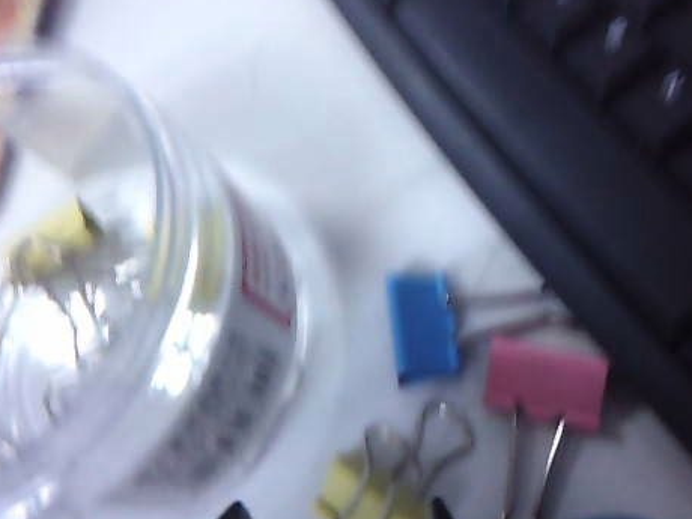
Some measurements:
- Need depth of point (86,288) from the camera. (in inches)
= 7.6
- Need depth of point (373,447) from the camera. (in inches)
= 6.3
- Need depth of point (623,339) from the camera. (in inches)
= 5.5
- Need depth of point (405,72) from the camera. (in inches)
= 7.1
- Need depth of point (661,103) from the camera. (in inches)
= 5.7
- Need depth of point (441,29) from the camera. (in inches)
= 6.8
